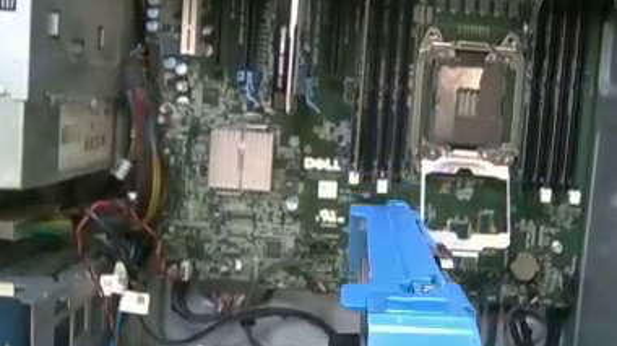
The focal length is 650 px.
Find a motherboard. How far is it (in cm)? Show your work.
Position in the image: (388, 41)
Edges: (160, 69), (595, 91)
Apparent span = √((595 - 160)² + (91 - 69)²) = 436 px
Real span ≈ 31.3 cm
Depth = focal length · real span / apparent span = 650 · 31.3 / 436 = 46.7 cm
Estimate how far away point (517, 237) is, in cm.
47.8
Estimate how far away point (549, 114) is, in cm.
46.7
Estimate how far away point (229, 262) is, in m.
0.478
